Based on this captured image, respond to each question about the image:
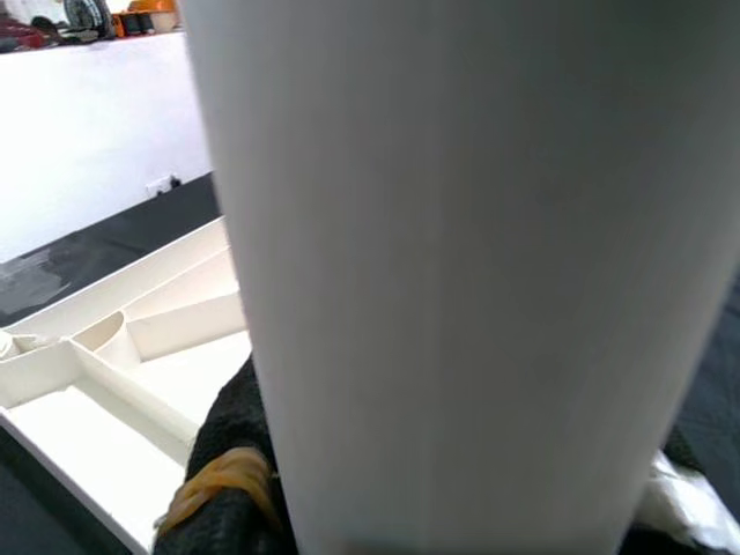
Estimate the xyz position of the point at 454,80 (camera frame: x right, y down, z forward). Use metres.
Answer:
(0.007, -0.016, 0.039)

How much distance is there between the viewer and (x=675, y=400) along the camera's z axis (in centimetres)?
6.2

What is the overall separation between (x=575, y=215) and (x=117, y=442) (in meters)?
0.246

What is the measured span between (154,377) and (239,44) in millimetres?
261

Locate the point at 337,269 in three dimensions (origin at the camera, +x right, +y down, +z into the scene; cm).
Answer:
(-0.4, 0.0, 4.9)

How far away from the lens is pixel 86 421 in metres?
0.234

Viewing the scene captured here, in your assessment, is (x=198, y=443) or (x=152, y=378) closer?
(x=198, y=443)

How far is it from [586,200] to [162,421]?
23.6 cm

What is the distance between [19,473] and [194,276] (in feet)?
0.482

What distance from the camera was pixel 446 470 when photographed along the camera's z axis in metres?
0.058

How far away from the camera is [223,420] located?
0.066 metres

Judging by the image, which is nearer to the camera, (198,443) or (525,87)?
(525,87)

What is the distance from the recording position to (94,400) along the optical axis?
244 millimetres

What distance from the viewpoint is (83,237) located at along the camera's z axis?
0.458 m

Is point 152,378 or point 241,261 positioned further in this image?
point 152,378

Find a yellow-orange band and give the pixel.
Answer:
(221, 480)

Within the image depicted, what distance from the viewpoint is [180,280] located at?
1.058 ft

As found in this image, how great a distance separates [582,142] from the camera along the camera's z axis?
0.134 feet
